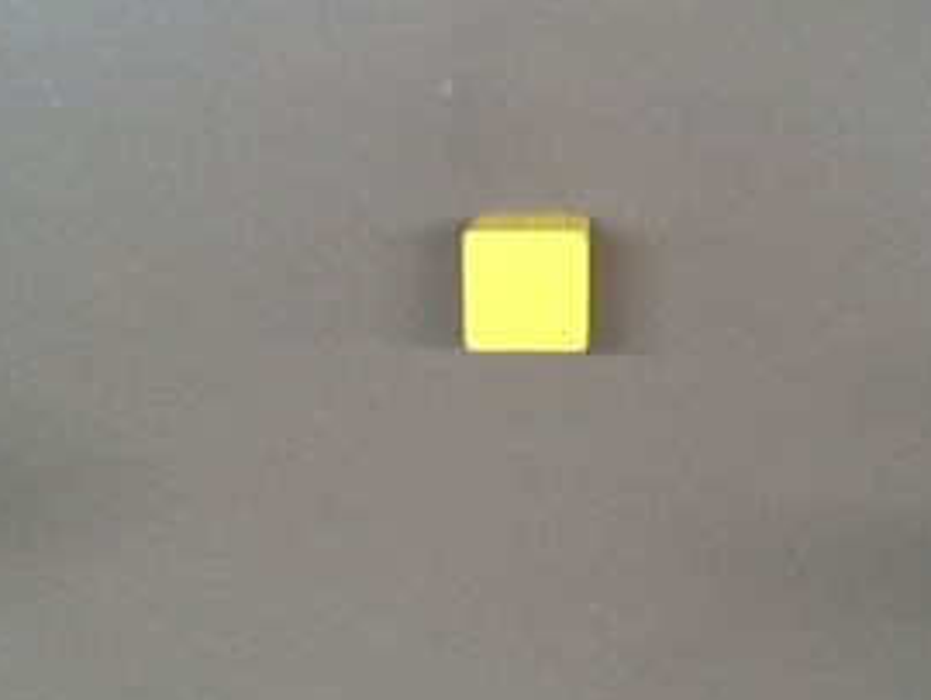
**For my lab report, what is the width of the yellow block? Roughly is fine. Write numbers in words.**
Five centimetres.

